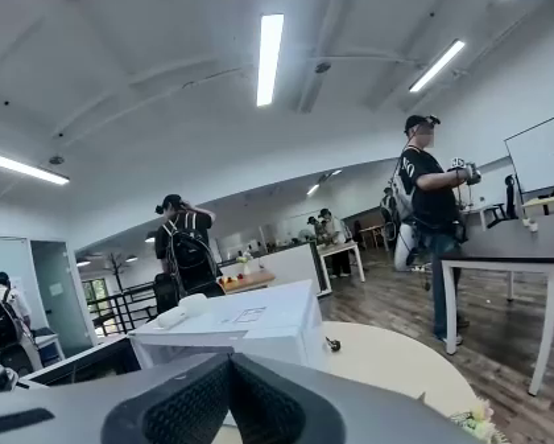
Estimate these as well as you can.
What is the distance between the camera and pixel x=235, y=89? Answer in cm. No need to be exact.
307 cm
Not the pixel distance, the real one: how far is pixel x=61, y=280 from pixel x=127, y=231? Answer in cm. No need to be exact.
177 cm
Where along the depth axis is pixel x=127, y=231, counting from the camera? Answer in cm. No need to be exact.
314 cm
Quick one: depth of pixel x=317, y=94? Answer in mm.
3509 mm
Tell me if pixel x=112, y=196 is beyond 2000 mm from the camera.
yep
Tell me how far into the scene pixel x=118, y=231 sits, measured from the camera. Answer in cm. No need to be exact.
305 cm
